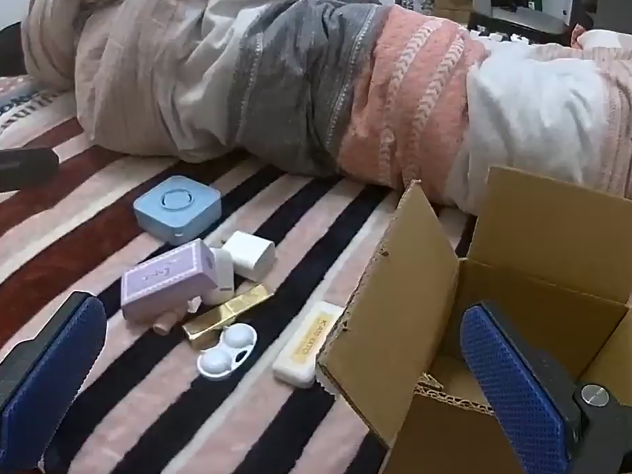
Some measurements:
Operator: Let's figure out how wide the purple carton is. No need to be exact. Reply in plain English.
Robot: The purple carton is roughly 46 mm across.
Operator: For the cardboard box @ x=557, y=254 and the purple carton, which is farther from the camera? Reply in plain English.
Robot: Seen from the camera, of the cardboard box @ x=557, y=254 and the purple carton the further one is the purple carton.
